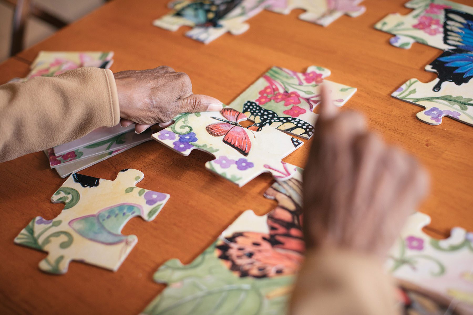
- Could you tell me how far apart the floral puzzle piece at x=92, y=221 and the stack of puzzle pieces at x=97, y=137 really are?
- Straight line: 134 mm.
- Estimate depth: the floral puzzle piece at x=92, y=221.
- It's roughly 689 mm from the lens.
- Depth comparison between the stack of puzzle pieces at x=97, y=137 and pixel x=138, y=31: which is farther?
- Pixel x=138, y=31 sits farther back.
- Given pixel x=127, y=252 and pixel x=212, y=125, return the one farther from the camera.
- The farther one is pixel x=212, y=125.
- What distance separates pixel x=121, y=152 from the camera?
- Estimated at 779 mm.
- Measure how far pixel x=121, y=152 and pixel x=138, y=31 are from each other.
- Estimated: 319 mm.
- Could you work out the distance between pixel x=127, y=252 and pixel x=212, y=125?
- Approximately 197 mm.
